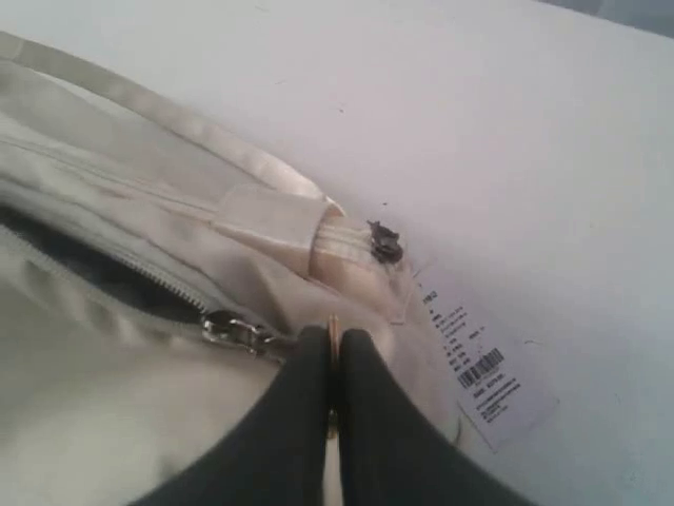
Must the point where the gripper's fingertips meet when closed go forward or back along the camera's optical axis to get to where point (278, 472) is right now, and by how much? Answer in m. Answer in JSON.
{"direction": "back", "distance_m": 0.055}

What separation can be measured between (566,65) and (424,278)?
0.19 metres

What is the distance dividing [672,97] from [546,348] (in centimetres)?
19.9

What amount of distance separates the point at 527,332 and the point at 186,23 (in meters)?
0.33

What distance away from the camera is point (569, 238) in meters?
0.34

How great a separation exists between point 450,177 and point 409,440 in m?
0.29

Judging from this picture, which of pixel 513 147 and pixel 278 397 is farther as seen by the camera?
pixel 513 147

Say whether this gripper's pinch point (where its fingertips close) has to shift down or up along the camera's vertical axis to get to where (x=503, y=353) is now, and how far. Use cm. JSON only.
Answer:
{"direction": "down", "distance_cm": 4.3}

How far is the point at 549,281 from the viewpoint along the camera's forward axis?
1.077ft

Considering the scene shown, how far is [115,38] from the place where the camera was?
1.289 feet

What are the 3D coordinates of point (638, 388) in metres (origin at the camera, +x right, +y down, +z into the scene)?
(0.178, 0.093, 0.308)

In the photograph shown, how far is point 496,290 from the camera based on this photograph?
328mm

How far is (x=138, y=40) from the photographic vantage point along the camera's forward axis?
0.39 m

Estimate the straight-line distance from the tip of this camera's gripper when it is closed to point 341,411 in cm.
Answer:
2.1

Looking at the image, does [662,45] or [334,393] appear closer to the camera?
[334,393]

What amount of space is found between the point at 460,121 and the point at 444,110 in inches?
0.54

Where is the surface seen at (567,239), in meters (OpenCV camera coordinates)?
(0.148, 0.006, 0.335)

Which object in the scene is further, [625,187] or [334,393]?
[625,187]

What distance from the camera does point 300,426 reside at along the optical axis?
77 millimetres

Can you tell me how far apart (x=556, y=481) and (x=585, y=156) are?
0.667 feet

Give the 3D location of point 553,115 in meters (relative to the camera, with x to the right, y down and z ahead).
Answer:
(0.150, -0.079, 0.361)

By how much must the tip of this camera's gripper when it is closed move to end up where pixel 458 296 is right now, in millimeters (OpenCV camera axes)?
(78, 10, 208)

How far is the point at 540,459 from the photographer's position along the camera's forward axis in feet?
0.98

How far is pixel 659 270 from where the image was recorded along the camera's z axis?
1.075ft

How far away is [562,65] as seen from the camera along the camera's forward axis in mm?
371
